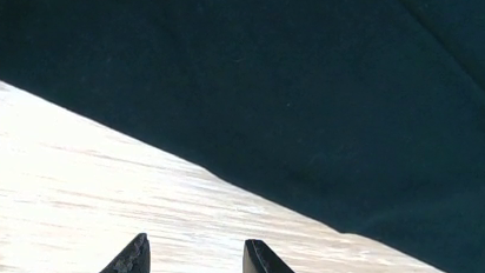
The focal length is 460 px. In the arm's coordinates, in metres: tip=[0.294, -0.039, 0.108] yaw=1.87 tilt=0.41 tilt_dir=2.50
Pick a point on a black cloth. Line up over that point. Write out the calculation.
Black cloth: at (369, 61)
Where the gripper would land: (134, 111)
Offset right in the picture ≈ 0.127 m
Offset up in the picture ≈ 0.011 m
Picture right, in the arm's axes = (cos(yaw), sin(yaw)) = (cos(1.87), sin(1.87)) = (-0.295, 0.956)
Picture up, in the arm's axes = (-sin(yaw), cos(yaw)) = (-0.956, -0.295)
Move = offset right · picture right + offset up · picture up = 0.127 · (-0.295, 0.956) + 0.011 · (-0.956, -0.295) = (-0.048, 0.118) m
Goal = tip + move = (0.294, -0.039) + (-0.048, 0.118) = (0.246, 0.079) m
Distance to move = √((-0.048)² + 0.118²) = 0.127 m
Lined up to begin with (within 0.02 m)? 0.127 ≥ 0.02, so no
